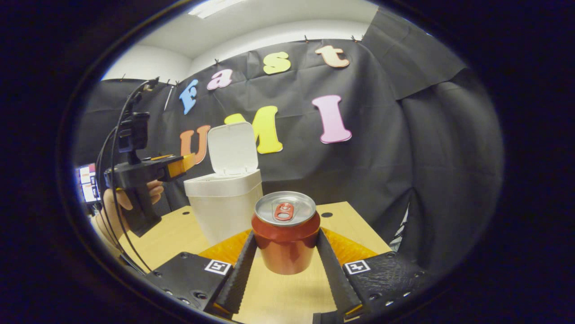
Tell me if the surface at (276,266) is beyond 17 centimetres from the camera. No
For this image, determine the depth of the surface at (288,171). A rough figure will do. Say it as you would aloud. Seventy-eight centimetres
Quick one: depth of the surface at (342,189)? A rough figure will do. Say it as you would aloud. Seventy-six centimetres
